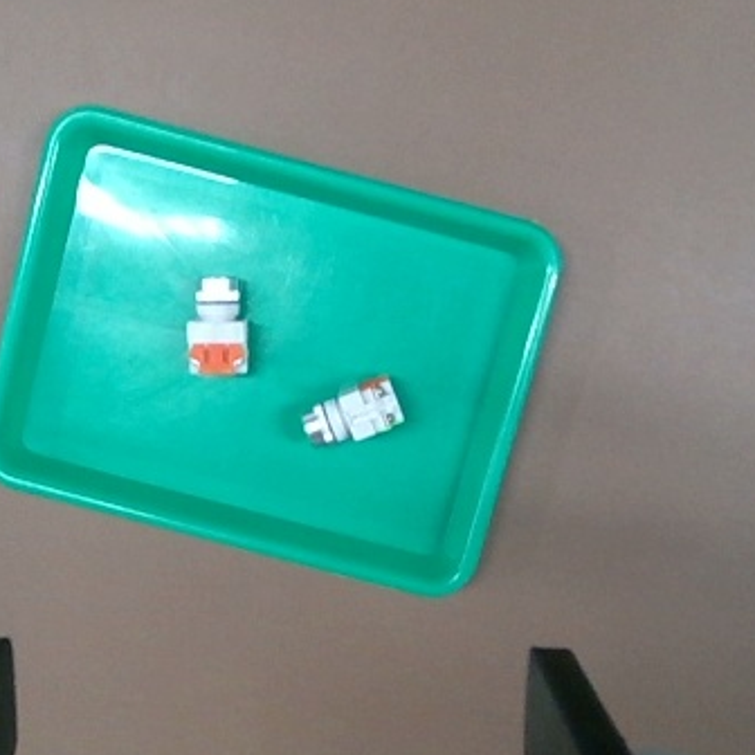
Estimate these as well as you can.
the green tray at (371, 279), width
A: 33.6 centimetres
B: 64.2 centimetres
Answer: A
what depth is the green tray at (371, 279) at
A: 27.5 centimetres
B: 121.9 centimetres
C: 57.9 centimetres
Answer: C
